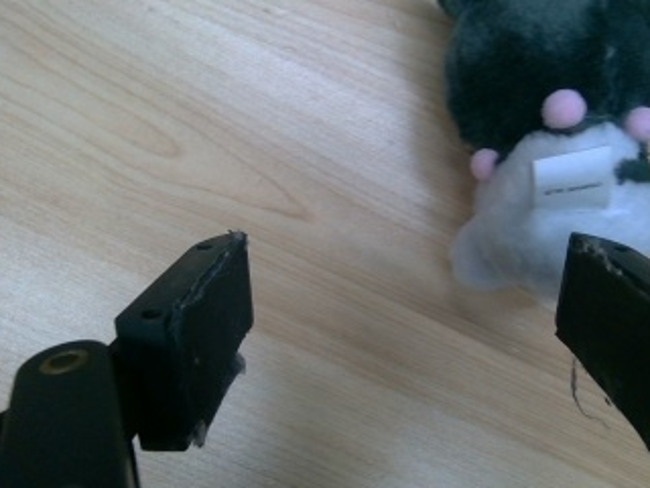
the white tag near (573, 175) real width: 18mm.
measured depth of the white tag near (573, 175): 101mm.
